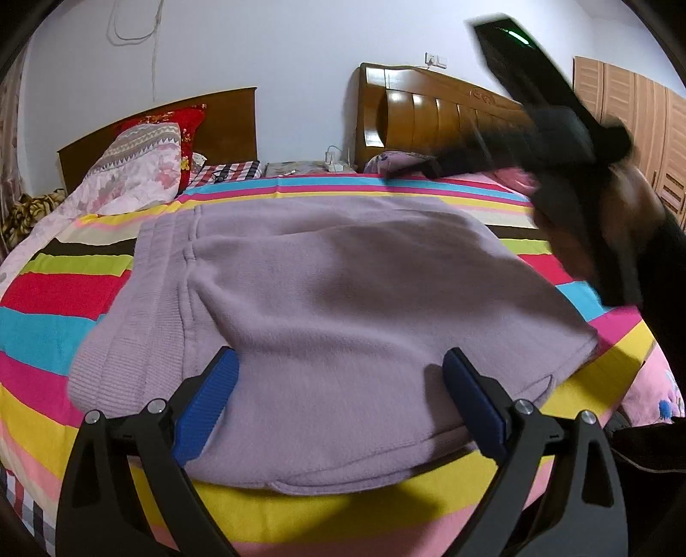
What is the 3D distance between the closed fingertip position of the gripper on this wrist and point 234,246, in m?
0.09

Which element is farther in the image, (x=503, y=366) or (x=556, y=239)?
(x=556, y=239)

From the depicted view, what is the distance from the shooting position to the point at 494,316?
12.8 centimetres

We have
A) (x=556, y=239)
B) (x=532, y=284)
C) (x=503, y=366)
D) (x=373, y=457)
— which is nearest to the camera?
(x=373, y=457)

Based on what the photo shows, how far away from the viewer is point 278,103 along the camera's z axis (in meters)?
1.24

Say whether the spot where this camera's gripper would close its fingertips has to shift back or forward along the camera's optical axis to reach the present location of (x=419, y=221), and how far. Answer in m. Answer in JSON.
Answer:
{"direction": "forward", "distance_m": 0.067}

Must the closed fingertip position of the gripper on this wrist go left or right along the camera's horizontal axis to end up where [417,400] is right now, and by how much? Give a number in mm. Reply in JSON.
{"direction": "right", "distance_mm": 29}

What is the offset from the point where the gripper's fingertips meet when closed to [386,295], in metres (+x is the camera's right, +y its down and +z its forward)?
(0.023, -0.028, 0.002)

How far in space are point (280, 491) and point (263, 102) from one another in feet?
5.39

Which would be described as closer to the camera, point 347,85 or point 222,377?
point 222,377

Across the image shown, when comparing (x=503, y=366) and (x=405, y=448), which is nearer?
(x=405, y=448)

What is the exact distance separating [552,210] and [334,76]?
5.291 ft

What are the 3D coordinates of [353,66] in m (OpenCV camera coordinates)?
(0.079, -1.294, 1.188)

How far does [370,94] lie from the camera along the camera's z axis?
1.24 metres

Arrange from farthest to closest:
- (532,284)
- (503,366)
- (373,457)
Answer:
(532,284), (503,366), (373,457)

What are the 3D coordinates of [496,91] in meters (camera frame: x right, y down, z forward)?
(1.222, -1.508, 1.395)

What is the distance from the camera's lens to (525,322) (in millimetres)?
123

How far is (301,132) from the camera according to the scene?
138.9 centimetres

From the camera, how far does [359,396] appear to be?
9.1 cm

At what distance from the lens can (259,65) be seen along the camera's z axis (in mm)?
1057

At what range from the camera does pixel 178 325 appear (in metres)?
0.11

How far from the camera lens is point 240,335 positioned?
107 millimetres

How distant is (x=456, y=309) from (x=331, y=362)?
0.07 meters

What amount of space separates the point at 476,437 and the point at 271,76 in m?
1.67

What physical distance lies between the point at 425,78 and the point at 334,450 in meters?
1.86

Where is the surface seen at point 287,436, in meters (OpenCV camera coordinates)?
(-0.018, 0.053, 0.079)

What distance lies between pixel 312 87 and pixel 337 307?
1.60 meters
